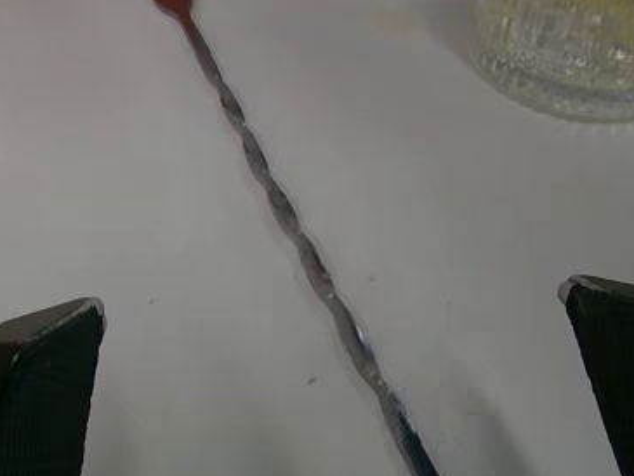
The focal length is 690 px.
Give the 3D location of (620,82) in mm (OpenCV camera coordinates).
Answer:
(84, -43, 193)

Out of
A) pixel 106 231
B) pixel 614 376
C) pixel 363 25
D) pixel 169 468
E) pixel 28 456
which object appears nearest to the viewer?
pixel 28 456

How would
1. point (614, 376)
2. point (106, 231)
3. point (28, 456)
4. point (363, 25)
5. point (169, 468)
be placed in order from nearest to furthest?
point (28, 456)
point (614, 376)
point (169, 468)
point (106, 231)
point (363, 25)

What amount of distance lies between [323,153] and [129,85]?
70 millimetres

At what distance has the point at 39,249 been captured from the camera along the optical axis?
0.172 m

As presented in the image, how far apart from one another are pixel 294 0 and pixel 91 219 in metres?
0.117

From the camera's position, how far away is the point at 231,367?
0.151 meters

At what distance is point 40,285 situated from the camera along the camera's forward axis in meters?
0.164

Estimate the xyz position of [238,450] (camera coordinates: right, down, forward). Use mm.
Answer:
(-16, 44, 139)

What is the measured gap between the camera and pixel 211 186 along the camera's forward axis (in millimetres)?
187

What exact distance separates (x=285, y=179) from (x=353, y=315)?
4.8cm

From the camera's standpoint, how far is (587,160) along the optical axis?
195 mm

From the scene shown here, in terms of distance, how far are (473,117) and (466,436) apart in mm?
102

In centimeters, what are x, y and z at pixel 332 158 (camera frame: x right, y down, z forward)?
(0.4, -2.2, 19.4)

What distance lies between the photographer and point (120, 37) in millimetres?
233

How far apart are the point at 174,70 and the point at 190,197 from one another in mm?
58

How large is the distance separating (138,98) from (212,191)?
4.9 cm

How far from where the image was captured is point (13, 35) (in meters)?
0.236

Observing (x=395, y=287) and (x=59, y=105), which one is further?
(x=59, y=105)

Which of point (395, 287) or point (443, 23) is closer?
point (395, 287)

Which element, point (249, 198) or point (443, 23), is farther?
point (443, 23)

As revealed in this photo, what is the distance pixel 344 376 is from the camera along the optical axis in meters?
0.150

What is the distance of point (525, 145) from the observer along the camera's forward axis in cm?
19.9
